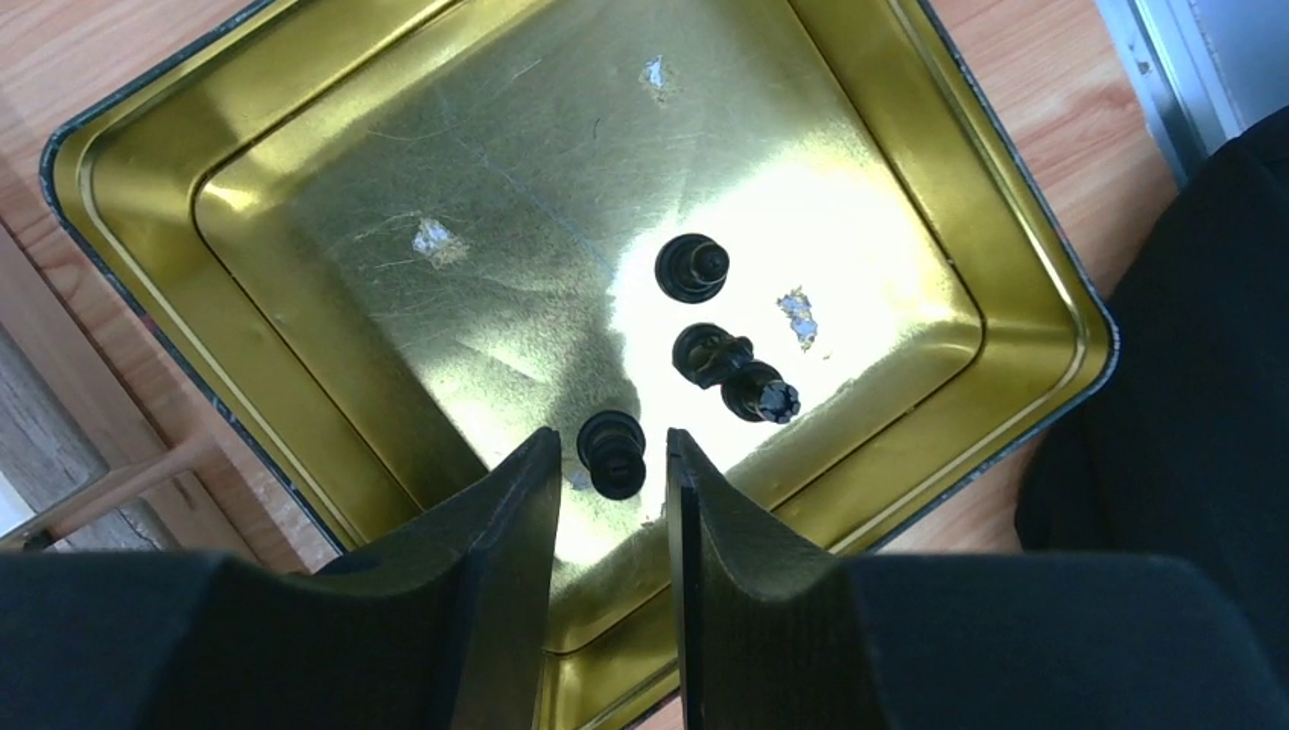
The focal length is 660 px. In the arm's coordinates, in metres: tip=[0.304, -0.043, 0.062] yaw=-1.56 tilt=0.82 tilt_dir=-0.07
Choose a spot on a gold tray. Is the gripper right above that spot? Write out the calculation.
Gold tray: at (382, 193)
Going straight down, the gripper lands at: (606, 423)
Offset right in the image: about -0.061 m
Offset up in the image: about 0.064 m
Image right, in the arm's axes = (cos(yaw), sin(yaw)) = (cos(-1.56), sin(-1.56)) = (0.011, -1.000)
Image up, in the arm's axes = (-sin(yaw), cos(yaw)) = (1.000, 0.011)
Move = offset right * image right + offset up * image up = -0.061 * (0.011, -1.000) + 0.064 * (1.000, 0.011) = (0.063, 0.062) m
New position = tip + move = (0.304, -0.043) + (0.063, 0.062) = (0.367, 0.019) m
Length of the move = sqrt(0.063^2 + 0.062^2) = 0.088 m
Lined up (within 0.02 m)? 0.088 >= 0.02, so no
